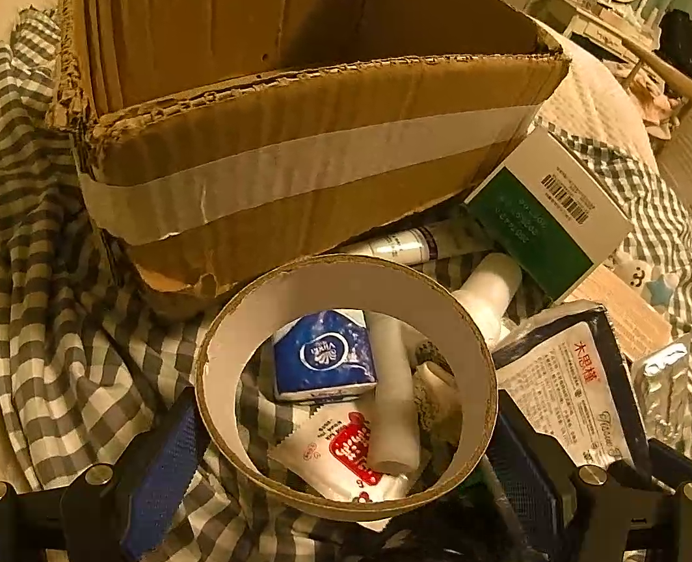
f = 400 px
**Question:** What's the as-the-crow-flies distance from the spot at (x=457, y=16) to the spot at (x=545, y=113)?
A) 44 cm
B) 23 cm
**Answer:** B

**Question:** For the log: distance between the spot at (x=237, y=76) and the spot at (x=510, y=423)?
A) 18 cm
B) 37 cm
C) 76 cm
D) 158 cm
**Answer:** B

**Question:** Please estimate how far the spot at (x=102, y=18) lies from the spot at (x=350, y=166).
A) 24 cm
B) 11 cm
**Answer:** A

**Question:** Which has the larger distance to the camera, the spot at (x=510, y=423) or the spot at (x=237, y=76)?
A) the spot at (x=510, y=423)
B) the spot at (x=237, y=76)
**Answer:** B

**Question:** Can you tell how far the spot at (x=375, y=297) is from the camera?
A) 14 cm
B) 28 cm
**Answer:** A

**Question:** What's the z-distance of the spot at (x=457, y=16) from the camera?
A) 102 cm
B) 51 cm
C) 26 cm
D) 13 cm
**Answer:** C

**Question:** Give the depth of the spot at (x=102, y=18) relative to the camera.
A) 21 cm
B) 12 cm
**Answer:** A

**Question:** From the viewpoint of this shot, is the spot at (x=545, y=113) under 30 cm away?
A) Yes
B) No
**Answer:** B

